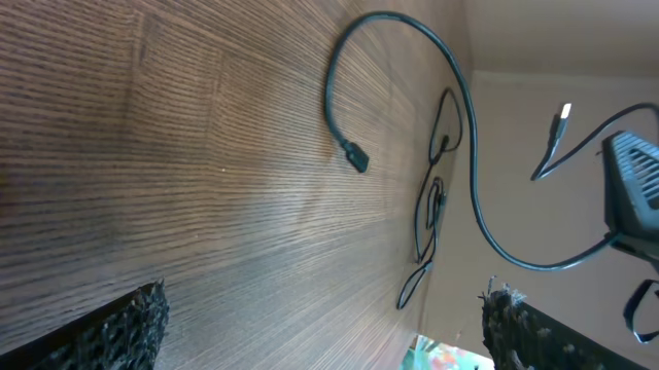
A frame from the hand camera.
Q: Is the plug at (355,154) located on the left relative to the gripper in this image?
(A) No
(B) Yes
A: (A) No
Q: how far ahead along the gripper direction is the plug at (355,154)
(A) 0.095 m
(B) 0.196 m
A: (B) 0.196 m
